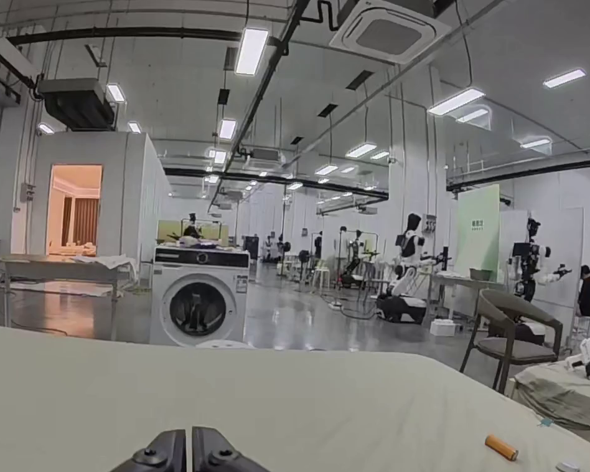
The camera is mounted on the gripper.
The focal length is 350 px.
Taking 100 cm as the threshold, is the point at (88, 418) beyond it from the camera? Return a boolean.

false

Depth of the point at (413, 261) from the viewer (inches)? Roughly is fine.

about 201 in

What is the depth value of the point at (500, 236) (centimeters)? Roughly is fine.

about 486 cm

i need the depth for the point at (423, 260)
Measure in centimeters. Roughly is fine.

about 512 cm

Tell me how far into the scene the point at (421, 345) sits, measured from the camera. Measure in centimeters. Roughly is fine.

about 379 cm

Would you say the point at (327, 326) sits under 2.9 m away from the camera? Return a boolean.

false

